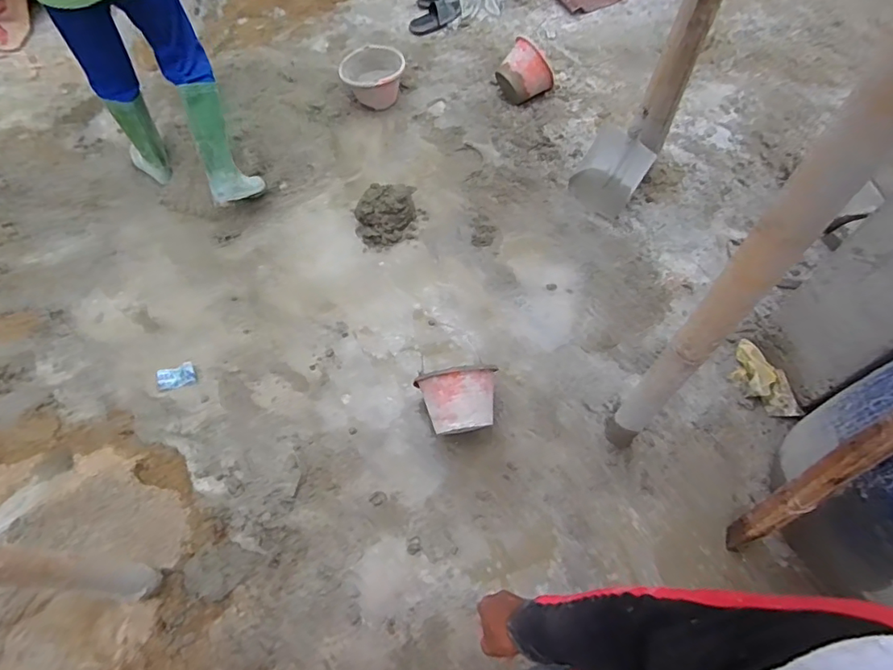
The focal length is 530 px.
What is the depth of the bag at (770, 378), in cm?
157.4
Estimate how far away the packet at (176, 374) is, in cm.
159.0
